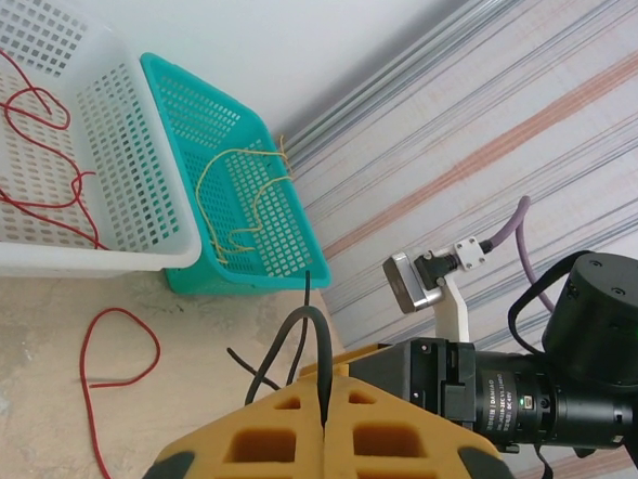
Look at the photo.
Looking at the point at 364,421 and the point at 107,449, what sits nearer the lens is the point at 364,421.
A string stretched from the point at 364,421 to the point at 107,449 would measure 38.3 cm.
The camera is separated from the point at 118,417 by 38.7 cm.
